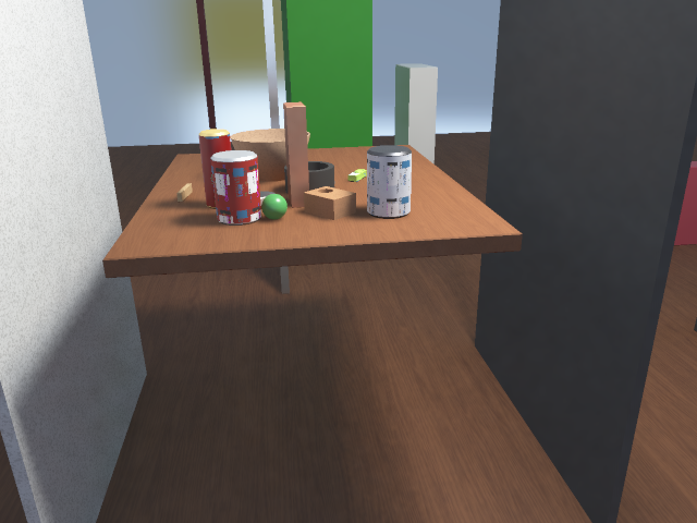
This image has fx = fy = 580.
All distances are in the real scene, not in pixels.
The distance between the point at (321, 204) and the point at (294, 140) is 122 mm.
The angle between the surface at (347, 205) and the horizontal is 90°.
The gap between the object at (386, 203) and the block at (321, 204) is 19 mm.
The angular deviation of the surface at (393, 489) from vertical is 90°.
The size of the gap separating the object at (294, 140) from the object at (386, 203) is 108 mm.
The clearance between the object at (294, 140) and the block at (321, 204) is 16 mm.
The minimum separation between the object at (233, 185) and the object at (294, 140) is 66 mm.
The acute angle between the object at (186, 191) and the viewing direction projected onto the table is 1°.
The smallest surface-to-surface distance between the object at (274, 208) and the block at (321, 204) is 38 mm.
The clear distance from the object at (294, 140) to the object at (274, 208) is 45 mm.
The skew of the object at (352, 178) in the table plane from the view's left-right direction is 66°.
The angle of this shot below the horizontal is 22°.
